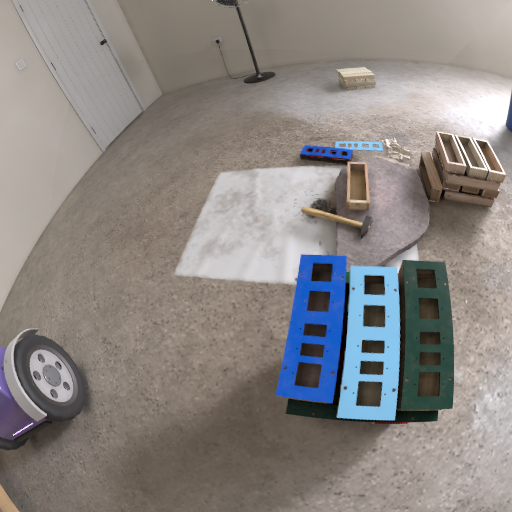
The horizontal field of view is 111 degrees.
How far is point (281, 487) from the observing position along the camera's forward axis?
501 mm

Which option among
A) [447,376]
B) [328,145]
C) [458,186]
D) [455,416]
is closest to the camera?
[447,376]

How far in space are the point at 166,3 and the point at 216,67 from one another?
1.031 meters

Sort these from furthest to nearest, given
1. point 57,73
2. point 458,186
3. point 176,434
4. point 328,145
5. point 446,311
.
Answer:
point 57,73 > point 328,145 > point 458,186 > point 176,434 > point 446,311

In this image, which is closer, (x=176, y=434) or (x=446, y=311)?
(x=446, y=311)

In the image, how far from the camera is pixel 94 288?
3.600 feet

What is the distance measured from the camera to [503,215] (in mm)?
742

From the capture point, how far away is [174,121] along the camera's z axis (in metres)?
2.034

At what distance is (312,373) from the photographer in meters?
0.381

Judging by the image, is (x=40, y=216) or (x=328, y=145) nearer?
(x=328, y=145)

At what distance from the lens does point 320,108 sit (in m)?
1.510

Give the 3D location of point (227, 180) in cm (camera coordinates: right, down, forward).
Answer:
(-14.2, -37.5, 127.0)

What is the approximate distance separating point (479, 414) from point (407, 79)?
2.319 metres

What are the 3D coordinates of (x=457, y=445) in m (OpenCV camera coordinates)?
(0.534, 0.502, 0.422)

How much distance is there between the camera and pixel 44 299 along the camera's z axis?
3.861 feet

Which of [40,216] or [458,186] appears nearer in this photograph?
[458,186]

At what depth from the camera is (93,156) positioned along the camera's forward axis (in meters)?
2.096

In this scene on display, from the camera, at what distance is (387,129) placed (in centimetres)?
121.9

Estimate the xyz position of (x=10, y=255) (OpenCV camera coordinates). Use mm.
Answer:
(-1863, -4, 1388)

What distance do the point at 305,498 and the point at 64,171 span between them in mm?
2638

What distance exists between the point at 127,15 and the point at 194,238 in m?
3.149

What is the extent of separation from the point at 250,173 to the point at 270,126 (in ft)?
1.586

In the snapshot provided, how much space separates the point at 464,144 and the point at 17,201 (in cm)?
281.9
